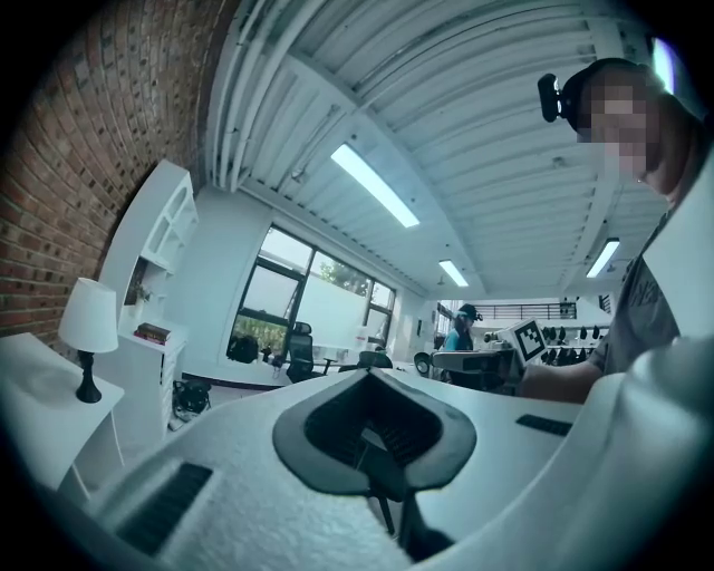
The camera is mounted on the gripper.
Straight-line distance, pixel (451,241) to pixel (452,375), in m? 2.816 m.
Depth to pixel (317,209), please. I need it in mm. 2601 mm.
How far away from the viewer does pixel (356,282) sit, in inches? 154.9 in.
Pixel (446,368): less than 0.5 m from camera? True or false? True.
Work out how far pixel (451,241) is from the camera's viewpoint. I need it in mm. 2571 mm.
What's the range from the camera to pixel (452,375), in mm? 251 mm.
